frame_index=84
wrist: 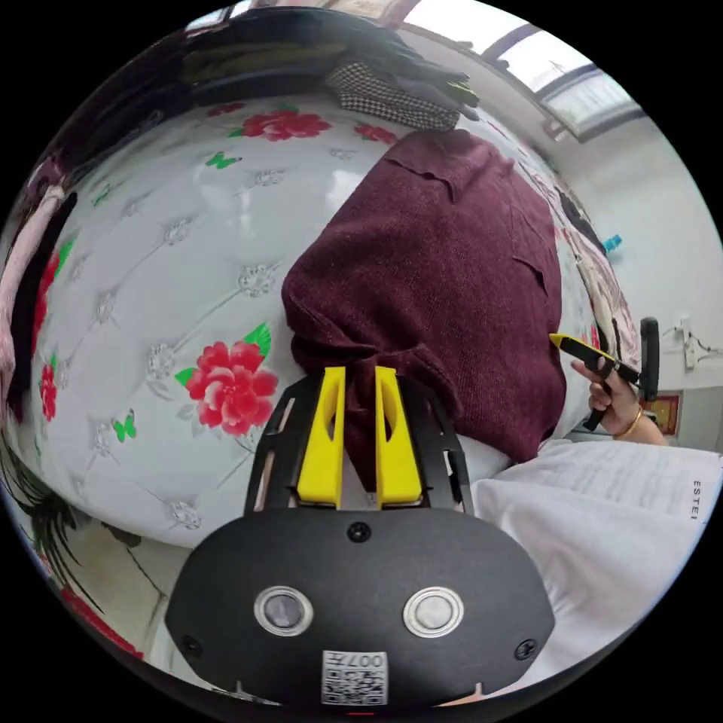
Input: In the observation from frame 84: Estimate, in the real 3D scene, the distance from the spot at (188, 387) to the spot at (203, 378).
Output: 23 mm
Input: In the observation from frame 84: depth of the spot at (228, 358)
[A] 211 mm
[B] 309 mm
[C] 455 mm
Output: A
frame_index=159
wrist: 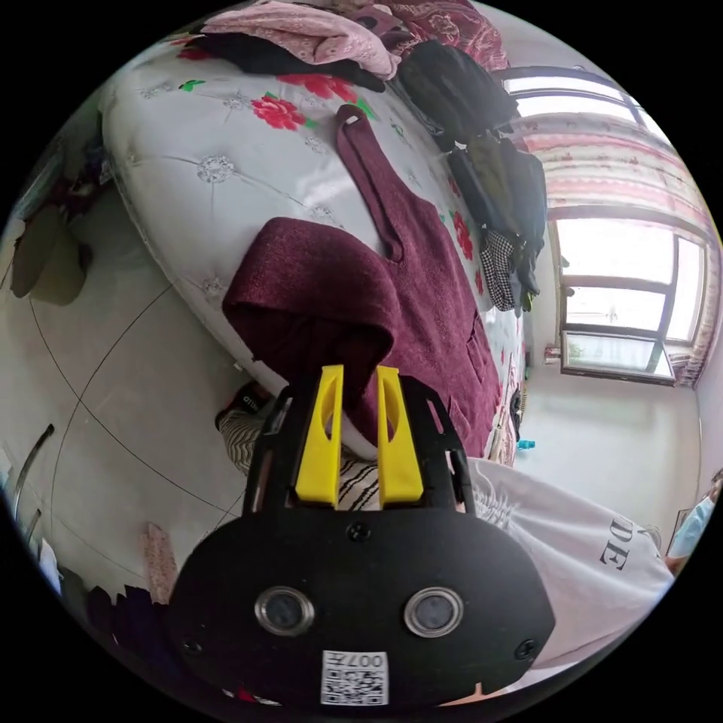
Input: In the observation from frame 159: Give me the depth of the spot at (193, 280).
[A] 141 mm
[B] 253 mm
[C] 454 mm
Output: A
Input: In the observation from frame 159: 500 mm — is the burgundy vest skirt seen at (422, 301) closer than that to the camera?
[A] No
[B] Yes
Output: B
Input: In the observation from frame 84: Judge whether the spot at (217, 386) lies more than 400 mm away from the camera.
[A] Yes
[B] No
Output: B
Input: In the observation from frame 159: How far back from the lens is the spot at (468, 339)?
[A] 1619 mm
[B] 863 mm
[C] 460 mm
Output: C
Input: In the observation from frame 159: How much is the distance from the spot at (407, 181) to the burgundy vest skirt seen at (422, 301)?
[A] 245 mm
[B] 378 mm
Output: A
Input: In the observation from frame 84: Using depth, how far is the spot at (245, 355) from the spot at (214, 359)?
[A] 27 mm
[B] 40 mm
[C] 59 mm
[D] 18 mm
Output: B
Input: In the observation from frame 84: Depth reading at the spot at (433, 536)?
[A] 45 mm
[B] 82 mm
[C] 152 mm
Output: A
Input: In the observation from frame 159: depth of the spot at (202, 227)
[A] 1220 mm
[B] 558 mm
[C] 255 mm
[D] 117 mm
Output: D
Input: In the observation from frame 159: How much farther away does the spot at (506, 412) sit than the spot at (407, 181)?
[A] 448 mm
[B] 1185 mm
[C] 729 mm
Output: C
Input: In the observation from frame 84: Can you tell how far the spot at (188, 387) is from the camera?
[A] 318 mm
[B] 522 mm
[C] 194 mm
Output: C
